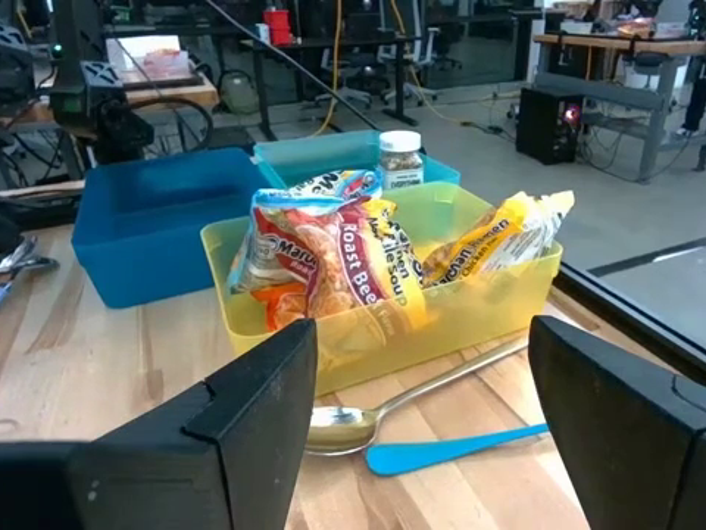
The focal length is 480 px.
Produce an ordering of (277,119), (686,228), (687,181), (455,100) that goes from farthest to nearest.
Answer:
(455,100) > (277,119) > (687,181) > (686,228)

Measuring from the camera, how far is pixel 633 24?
2935 millimetres

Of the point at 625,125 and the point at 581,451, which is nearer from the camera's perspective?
the point at 581,451

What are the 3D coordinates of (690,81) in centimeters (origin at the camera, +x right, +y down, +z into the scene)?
(227.6, -123.5, 302.9)

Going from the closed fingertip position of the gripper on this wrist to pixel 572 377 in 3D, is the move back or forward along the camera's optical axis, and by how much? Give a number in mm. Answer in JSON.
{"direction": "back", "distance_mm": 24}

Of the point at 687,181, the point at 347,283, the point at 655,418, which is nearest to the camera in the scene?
the point at 655,418

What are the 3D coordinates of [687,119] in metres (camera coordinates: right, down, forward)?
(2.283, -0.989, 3.071)

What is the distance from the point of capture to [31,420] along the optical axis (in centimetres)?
33.2

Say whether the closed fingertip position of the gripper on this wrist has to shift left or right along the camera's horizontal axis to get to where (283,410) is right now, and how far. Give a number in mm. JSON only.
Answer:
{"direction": "left", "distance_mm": 30}

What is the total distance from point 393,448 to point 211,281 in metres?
0.26

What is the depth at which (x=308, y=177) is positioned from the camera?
2.322ft

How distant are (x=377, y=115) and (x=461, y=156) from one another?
4.488 ft

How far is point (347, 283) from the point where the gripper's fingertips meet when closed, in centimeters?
19.5

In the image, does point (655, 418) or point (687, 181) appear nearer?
point (655, 418)

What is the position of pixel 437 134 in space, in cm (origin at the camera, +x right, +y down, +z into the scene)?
(71.9, -109.8, 399.3)

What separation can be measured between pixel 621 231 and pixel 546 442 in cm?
237.2

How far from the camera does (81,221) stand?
1.506 ft

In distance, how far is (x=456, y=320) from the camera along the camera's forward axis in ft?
1.10

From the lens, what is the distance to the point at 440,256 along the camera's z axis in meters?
0.36

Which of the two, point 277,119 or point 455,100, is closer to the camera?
point 277,119

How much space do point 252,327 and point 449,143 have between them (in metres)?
3.63

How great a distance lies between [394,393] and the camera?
326mm

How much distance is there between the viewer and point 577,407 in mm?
83

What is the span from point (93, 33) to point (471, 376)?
57.0cm

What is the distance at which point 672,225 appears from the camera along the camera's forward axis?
7.571 feet

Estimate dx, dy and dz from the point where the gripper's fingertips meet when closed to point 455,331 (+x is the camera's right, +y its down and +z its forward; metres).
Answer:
(0.055, 0.030, 0.234)
